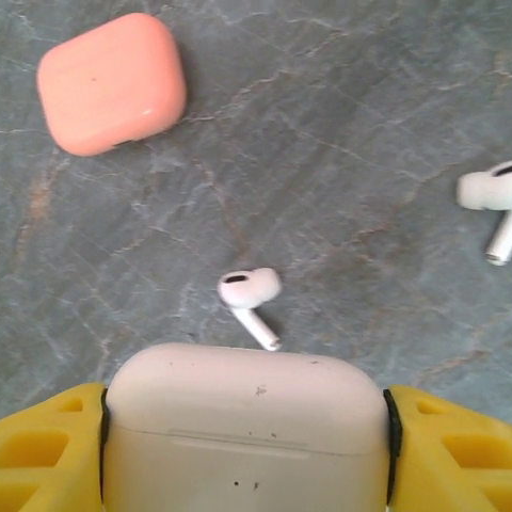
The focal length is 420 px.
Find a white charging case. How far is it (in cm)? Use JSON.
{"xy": [219, 429], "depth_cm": 6.9}
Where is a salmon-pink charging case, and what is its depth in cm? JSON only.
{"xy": [112, 88], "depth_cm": 15.5}
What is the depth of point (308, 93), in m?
0.154
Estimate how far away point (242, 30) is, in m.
0.160
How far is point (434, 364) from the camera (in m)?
0.147
